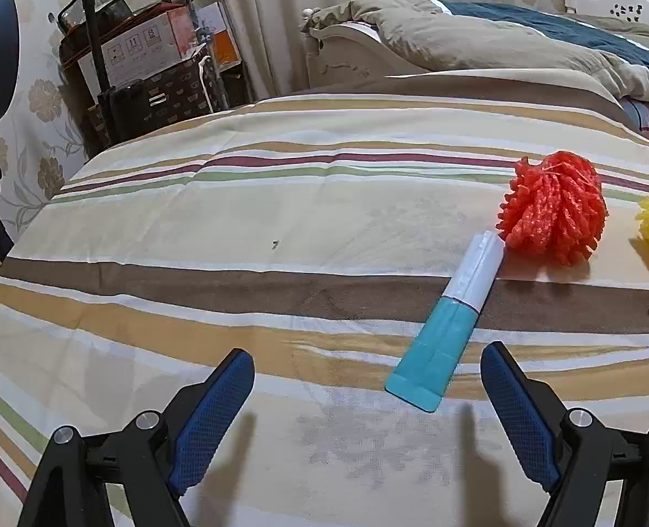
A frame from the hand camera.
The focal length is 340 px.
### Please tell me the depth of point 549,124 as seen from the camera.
approx. 259 mm

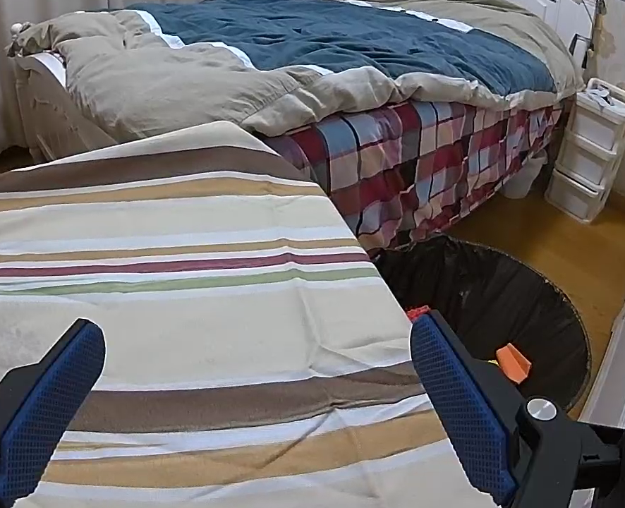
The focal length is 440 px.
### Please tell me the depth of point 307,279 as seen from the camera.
approx. 340 mm

